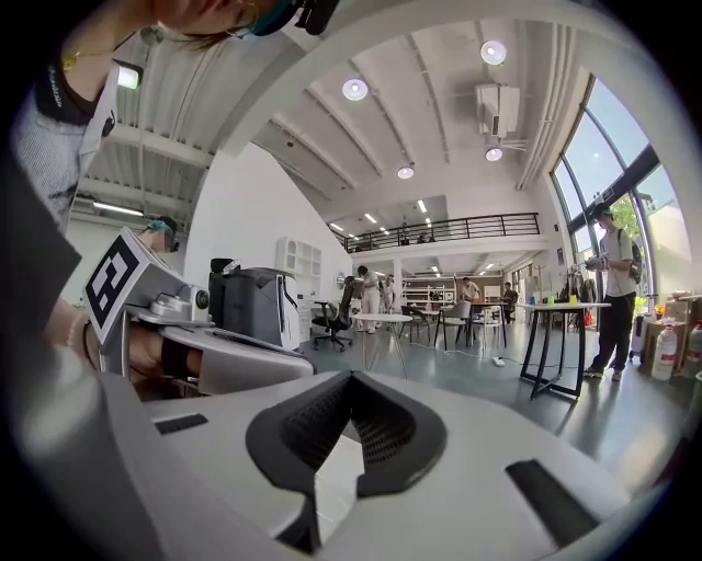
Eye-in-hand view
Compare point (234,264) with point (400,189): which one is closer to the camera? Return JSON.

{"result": "point (234,264)"}

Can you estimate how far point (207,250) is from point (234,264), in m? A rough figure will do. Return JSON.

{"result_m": 0.3}

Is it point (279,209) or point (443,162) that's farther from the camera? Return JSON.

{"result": "point (443,162)"}

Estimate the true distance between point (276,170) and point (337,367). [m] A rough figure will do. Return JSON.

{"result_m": 3.7}

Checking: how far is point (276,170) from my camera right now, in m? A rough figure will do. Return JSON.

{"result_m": 2.8}

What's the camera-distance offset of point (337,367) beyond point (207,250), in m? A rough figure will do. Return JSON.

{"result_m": 0.5}

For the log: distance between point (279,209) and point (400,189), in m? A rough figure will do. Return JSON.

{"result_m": 5.2}

